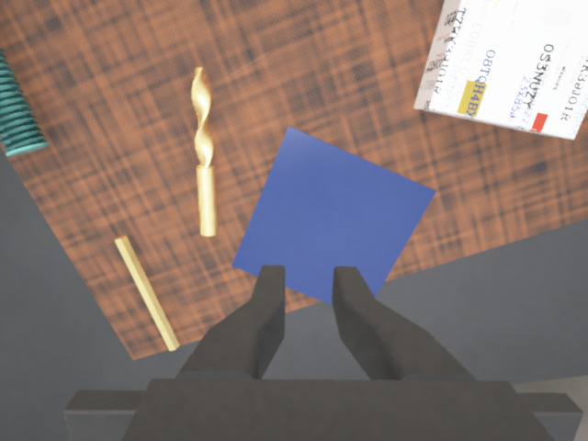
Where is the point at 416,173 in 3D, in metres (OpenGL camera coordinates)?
(0.067, 0.026, -0.196)

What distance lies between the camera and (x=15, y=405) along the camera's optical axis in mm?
257

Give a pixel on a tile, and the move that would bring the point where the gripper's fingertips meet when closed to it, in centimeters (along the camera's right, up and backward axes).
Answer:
(330, 217), offset (1.5, 2.6, -7.2)

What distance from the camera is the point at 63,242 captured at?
0.702 ft

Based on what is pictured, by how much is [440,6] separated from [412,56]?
2.4 cm

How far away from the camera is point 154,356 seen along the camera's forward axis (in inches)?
9.47

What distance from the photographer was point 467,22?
0.15 meters

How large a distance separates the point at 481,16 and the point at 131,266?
0.22 meters

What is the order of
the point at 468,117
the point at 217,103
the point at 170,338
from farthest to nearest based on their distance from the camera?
the point at 170,338
the point at 217,103
the point at 468,117

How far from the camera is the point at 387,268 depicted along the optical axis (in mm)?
213

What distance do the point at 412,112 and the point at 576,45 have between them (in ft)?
0.23

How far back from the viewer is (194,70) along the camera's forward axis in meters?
0.18

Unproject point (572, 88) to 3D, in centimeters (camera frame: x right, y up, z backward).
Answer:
(12.3, 5.8, -15.8)

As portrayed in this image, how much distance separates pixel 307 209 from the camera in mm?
202

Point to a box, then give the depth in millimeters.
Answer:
(510, 64), 155 millimeters

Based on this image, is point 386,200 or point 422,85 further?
point 386,200

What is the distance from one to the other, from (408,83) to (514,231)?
10.5cm

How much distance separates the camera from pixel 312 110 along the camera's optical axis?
18.7cm

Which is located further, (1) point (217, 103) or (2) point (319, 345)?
(2) point (319, 345)
